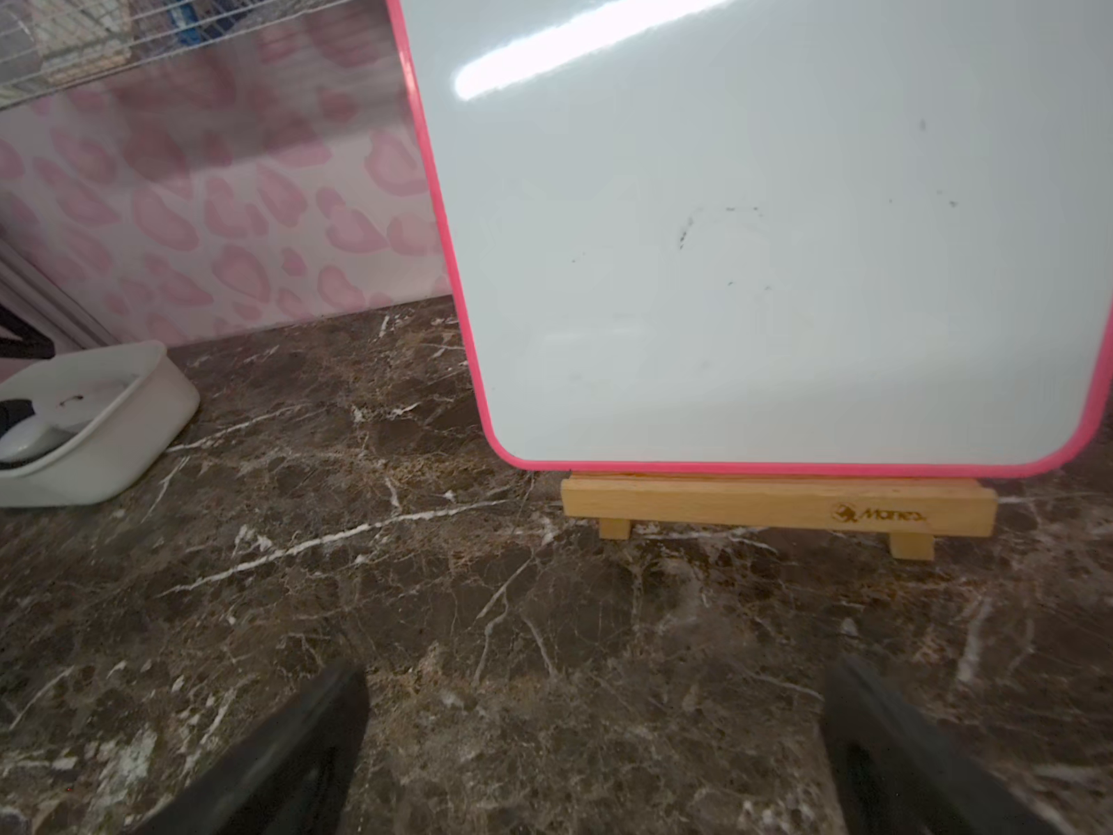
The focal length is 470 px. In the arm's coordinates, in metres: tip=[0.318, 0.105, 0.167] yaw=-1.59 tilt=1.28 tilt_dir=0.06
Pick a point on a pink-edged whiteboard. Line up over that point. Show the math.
Pink-edged whiteboard: pixel (797, 221)
Where the gripper would land: (679, 824)
Gap right in the picture ≈ 0.088 m
Gap up in the picture ≈ 0.159 m
Picture right, in the arm's axes = (cos(yaw), sin(yaw)) = (cos(-1.59), sin(-1.59)) = (-0.019, -1.000)
Picture up, in the arm's axes = (-sin(yaw), cos(yaw)) = (1.000, -0.019)
Move = gap right * picture right + gap up * picture up = 0.088 * (-0.019, -1.000) + 0.159 * (1.000, -0.019) = (0.157, -0.091) m
Target = tip + move = (0.318, 0.105) + (0.157, -0.091) = (0.475, 0.014) m
Length of the move = sqrt(0.157^2 + (-0.091)^2) = 0.181 m
Lined up before moving (within 0.02 m)? 0.181 >= 0.02, so no
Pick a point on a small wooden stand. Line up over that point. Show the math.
Small wooden stand: pixel (918, 509)
Where the gripper would land: (679, 824)
Gap right in the picture ≈ 0.120 m
Gap up in the picture ≈ 0.088 m
Picture right, in the arm's axes = (cos(yaw), sin(yaw)) = (cos(-1.59), sin(-1.59)) = (-0.019, -1.000)
Picture up, in the arm's axes = (-sin(yaw), cos(yaw)) = (1.000, -0.019)
Move = gap right * picture right + gap up * picture up = 0.120 * (-0.019, -1.000) + 0.088 * (1.000, -0.019) = (0.086, -0.122) m
Target = tip + move = (0.318, 0.105) + (0.086, -0.122) = (0.404, -0.017) m
Length of the move = sqrt(0.086^2 + (-0.122)^2) = 0.149 m
Lined up before moving (within 0.02 m)? 0.149 >= 0.02, so no
